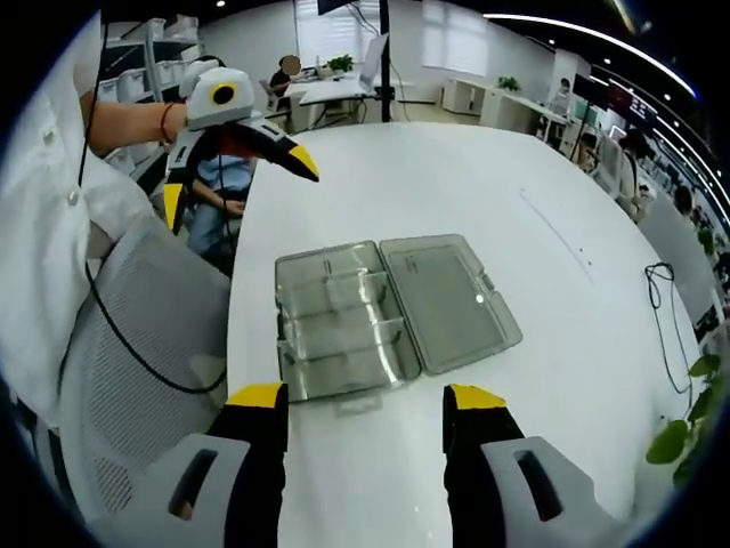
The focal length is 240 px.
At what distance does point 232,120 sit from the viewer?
0.198 meters

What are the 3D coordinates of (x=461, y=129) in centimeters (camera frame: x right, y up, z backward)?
(34.3, 54.0, -69.7)

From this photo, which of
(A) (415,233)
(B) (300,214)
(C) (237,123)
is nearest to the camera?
(C) (237,123)

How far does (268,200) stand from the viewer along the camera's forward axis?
0.415 m

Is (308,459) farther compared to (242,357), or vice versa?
(242,357)

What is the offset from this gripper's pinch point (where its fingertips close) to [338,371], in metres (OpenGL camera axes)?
(-0.031, -0.028, -0.099)

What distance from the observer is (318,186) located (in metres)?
0.433

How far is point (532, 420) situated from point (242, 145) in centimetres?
45.6

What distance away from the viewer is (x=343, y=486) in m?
0.155

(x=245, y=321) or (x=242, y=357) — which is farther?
(x=245, y=321)

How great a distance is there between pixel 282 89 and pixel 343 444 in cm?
340.6

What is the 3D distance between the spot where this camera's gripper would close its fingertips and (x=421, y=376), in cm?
11.4

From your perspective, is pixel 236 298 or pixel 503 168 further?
pixel 503 168

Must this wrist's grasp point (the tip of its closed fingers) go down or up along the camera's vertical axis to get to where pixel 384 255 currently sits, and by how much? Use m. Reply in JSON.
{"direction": "up", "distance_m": 0.090}

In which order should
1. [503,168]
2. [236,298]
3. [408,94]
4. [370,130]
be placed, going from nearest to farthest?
[236,298]
[503,168]
[370,130]
[408,94]

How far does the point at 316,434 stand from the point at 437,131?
32.66 inches

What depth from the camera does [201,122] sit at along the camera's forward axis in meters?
0.171

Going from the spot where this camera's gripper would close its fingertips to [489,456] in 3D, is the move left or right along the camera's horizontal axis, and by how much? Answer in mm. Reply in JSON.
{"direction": "right", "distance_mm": 33}

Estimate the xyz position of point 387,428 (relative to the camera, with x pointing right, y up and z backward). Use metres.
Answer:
(0.020, -0.136, -0.190)

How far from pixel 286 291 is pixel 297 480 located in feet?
0.657

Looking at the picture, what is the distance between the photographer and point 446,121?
3.123m

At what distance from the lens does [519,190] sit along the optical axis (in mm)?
443

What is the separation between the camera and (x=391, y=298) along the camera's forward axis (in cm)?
24.4

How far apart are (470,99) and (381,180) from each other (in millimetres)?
4781

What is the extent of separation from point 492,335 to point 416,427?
119mm

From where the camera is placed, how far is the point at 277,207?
0.398 meters

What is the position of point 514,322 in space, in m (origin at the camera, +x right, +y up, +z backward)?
(0.156, -0.044, -0.216)
